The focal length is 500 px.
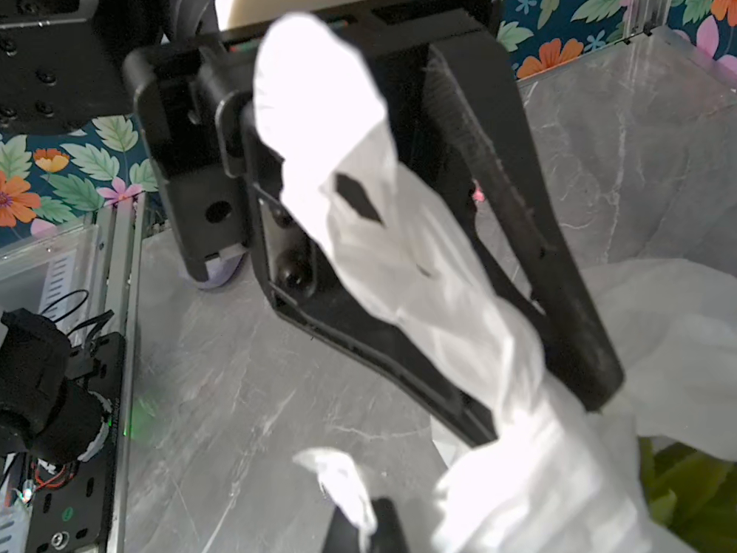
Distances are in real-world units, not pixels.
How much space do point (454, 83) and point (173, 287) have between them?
54.2 cm

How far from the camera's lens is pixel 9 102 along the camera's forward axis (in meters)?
0.167

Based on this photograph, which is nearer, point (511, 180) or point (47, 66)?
point (511, 180)

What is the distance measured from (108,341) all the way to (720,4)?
30.71 inches

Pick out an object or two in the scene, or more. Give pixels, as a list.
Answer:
- knot [525,527]

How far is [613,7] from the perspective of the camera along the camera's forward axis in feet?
2.183

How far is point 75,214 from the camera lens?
0.686 meters

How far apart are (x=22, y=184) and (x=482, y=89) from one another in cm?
71.9

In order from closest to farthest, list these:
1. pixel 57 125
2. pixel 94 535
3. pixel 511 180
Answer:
1. pixel 511 180
2. pixel 57 125
3. pixel 94 535

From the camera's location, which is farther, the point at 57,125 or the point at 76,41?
the point at 57,125

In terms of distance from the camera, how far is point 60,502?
45.2 centimetres

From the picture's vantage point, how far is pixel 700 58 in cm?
60.6

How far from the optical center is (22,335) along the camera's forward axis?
1.324 ft

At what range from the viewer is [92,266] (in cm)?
63.3

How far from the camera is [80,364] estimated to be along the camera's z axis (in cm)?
53.0

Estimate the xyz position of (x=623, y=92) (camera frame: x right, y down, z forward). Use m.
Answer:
(0.307, -0.210, 0.603)

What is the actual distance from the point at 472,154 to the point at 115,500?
47.5cm

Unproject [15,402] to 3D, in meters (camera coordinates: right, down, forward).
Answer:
(-0.283, 0.093, 0.392)
